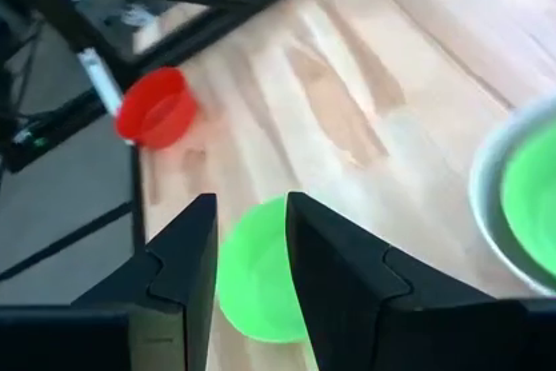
In the wrist cam, what up/down offset separates the end effector's pointing axis from the loose green bowl at [252, 275]? Report lengths in m.
down: 0.192 m
Suppose you drive the end effector forward by 0.42 m. Would you still come up short of the loose green bowl at [252, 275]?
nope
